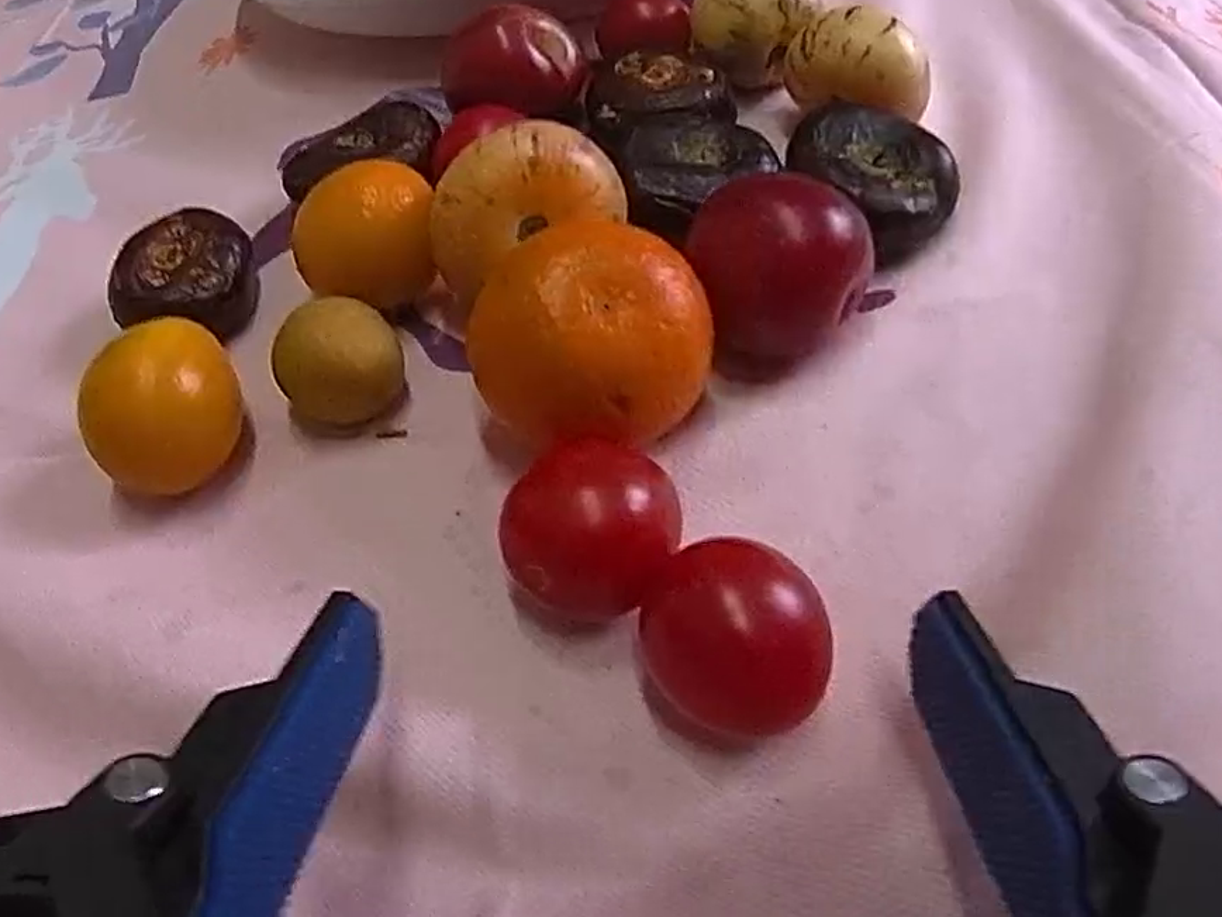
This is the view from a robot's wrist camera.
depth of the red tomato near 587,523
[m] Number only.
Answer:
0.134
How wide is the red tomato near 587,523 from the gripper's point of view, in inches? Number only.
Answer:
1.1
